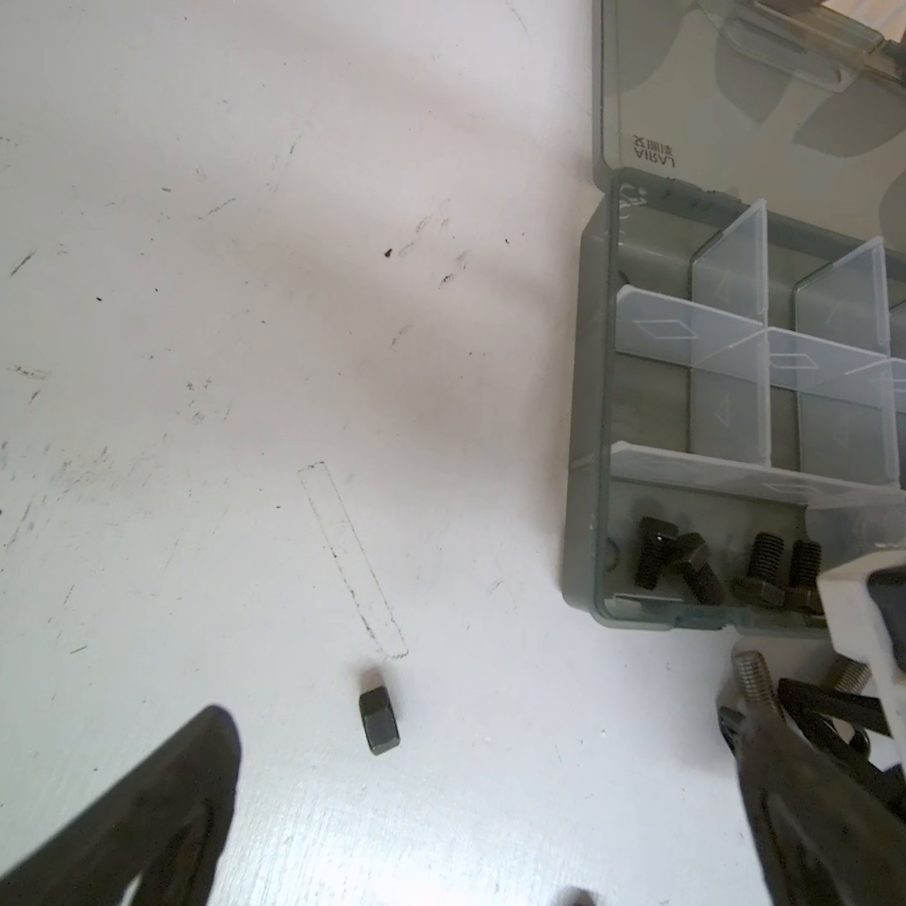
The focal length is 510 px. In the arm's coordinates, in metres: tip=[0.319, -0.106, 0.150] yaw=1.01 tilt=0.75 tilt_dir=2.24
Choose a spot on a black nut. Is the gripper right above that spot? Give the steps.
Black nut: pixel (380, 719)
Where the gripper would land: (396, 647)
Gap right in the image: about -0.008 m
Gap up in the image: about -0.023 m
Image right, in the arm's axes = (cos(yaw), sin(yaw)) = (cos(1.01), sin(1.01)) = (0.532, 0.847)
Image up, in the arm's axes = (-sin(yaw), cos(yaw)) = (-0.847, 0.532)
Move = gap right * image right + gap up * image up = -0.008 * (0.532, 0.847) + (-0.023) * (-0.847, 0.532) = (0.015, -0.019) m
Target = tip + move = (0.319, -0.106) + (0.015, -0.019) = (0.334, -0.125) m
Distance to move = sqrt(0.015^2 + (-0.019)^2) = 0.024 m
Lined up (within 0.02 m)? 0.024 >= 0.02, so no
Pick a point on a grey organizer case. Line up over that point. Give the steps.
Grey organizer case: pixel (580, 471)
Where the gripper would land: (396, 647)
Gap right in the image: about 0.080 m
Gap up in the image: about 0.074 m
Image right, in the arm's axes = (cos(yaw), sin(yaw)) = (cos(1.01), sin(1.01)) = (0.532, 0.847)
Image up, in the arm's axes = (-sin(yaw), cos(yaw)) = (-0.847, 0.532)
Move = gap right * image right + gap up * image up = 0.080 * (0.532, 0.847) + 0.074 * (-0.847, 0.532) = (-0.020, 0.107) m
Target = tip + move = (0.319, -0.106) + (-0.020, 0.107) = (0.299, 0.001) m
Distance to move = sqrt((-0.020)^2 + 0.107^2) = 0.109 m
Lined up already (within 0.02 m)? 0.109 >= 0.02, so no
